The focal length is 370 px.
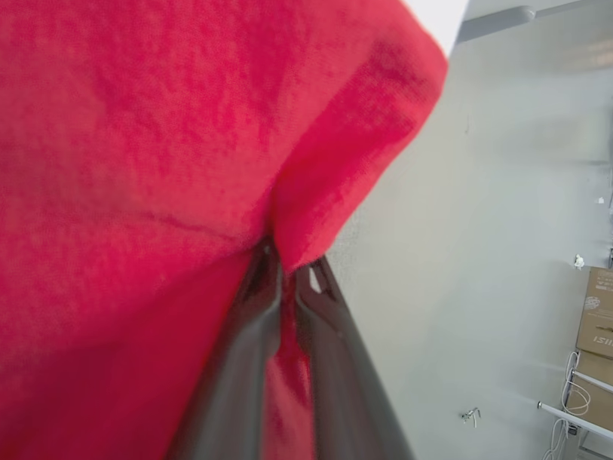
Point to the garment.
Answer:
(40, 171)

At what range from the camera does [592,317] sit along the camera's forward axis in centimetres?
246.7

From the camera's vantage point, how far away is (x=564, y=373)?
2444 millimetres

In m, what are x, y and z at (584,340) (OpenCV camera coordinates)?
(1.750, 0.696, 2.478)

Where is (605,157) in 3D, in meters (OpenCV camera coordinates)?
(1.953, -0.477, 2.529)

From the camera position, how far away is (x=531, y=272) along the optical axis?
1858 millimetres

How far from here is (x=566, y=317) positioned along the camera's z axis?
2.321 metres

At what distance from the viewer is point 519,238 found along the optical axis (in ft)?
5.623

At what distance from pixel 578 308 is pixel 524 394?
0.838m

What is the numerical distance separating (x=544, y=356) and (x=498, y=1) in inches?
82.47

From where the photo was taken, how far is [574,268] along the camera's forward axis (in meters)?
2.290

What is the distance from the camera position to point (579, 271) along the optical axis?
93.59 inches

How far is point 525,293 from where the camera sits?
1.841 meters

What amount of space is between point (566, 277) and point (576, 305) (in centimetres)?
33.7

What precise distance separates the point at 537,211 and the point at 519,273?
311 mm
